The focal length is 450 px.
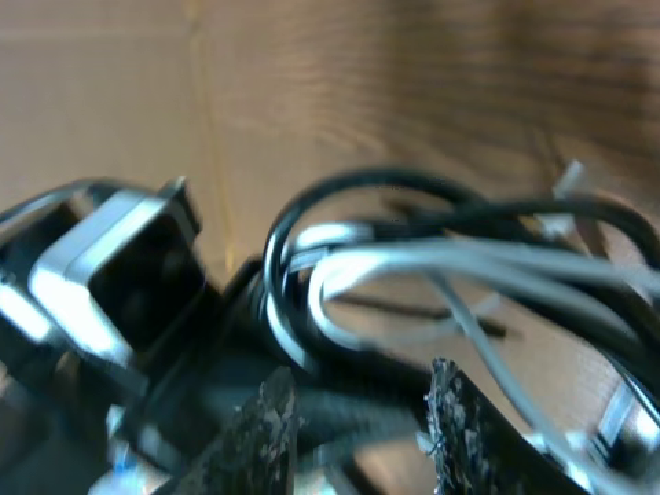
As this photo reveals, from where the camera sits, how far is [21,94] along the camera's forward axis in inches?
24.69

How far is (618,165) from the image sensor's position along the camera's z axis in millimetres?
183

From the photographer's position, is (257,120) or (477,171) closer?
(477,171)

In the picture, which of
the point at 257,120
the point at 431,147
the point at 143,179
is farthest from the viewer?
the point at 143,179

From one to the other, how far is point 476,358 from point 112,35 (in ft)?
2.178

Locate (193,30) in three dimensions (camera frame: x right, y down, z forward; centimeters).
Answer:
(-21.0, -33.4, 69.6)

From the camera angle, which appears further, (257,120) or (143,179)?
(143,179)

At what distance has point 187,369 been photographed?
0.167 m

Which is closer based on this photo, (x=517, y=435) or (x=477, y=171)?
(x=517, y=435)

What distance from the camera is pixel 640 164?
175 millimetres

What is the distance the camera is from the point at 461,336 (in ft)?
0.994

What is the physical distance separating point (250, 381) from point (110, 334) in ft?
0.155

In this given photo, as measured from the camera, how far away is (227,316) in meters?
0.182

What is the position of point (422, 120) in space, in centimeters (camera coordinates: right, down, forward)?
(6.1, -8.2, 28.6)

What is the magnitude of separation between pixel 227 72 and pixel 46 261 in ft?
1.760

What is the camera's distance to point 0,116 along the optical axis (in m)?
0.624

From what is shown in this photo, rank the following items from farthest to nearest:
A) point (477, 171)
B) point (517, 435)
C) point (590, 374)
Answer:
1. point (477, 171)
2. point (590, 374)
3. point (517, 435)

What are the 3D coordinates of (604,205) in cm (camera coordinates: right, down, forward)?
(11.9, -1.8, 18.6)

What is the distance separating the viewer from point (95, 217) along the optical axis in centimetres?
14.9

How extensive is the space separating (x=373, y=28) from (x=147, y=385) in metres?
0.268

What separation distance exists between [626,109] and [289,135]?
353mm

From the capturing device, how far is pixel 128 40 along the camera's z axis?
0.662 meters

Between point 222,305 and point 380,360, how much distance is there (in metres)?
0.071
